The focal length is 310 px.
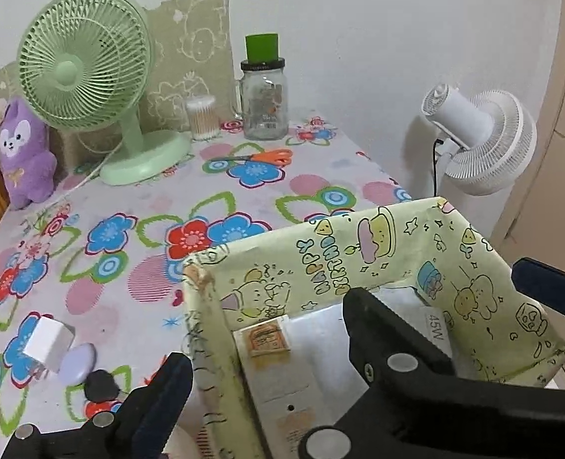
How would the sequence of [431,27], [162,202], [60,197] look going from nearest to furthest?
[162,202] < [60,197] < [431,27]

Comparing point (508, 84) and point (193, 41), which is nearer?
point (193, 41)

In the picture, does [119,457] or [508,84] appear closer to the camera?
[119,457]

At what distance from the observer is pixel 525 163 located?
1.612ft

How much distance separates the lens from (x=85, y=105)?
1.065 feet

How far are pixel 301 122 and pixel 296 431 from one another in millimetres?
542

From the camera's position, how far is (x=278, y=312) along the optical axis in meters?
0.222

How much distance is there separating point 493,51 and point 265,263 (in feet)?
3.059

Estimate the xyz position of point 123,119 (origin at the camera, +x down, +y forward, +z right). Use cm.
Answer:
(-18.7, 43.3, -25.8)

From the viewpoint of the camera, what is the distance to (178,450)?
0.161m

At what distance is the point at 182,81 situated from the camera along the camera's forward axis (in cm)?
53.3

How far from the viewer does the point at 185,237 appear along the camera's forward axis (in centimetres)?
33.8

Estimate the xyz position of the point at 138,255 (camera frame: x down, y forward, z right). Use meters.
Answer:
(0.025, 0.320, -0.162)

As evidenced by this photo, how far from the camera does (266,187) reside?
1.325 ft

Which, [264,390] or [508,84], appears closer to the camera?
[264,390]

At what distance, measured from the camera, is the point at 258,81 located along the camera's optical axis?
17.94 inches

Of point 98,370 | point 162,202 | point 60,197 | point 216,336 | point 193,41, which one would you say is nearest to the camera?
point 216,336

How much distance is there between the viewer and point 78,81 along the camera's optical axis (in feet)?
0.960

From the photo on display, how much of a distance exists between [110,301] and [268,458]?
0.220 meters

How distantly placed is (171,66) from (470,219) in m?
1.167

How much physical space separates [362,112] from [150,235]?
56.7 cm

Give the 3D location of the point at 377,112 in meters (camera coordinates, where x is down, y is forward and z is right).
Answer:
(-0.295, 0.699, 0.228)

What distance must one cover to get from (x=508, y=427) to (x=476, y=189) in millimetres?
710
